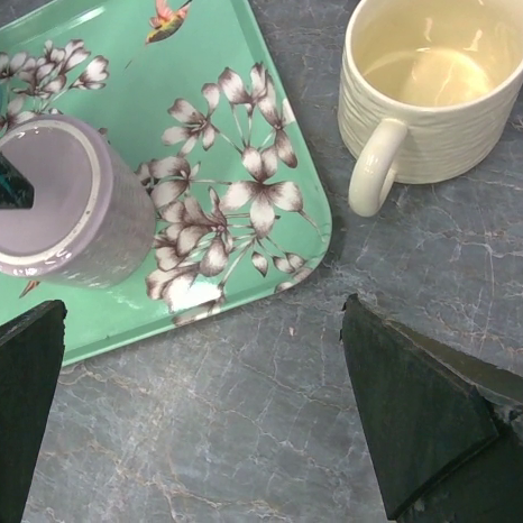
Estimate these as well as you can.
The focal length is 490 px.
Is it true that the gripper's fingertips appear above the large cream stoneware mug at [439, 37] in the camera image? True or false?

False.

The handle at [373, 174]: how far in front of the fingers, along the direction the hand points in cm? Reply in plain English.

10.9 cm.

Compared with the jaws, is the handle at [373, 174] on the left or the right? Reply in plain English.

The answer is right.

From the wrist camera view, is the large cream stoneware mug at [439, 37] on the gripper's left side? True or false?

False

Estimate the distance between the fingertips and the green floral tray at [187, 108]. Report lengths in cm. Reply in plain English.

roughly 25.6 cm

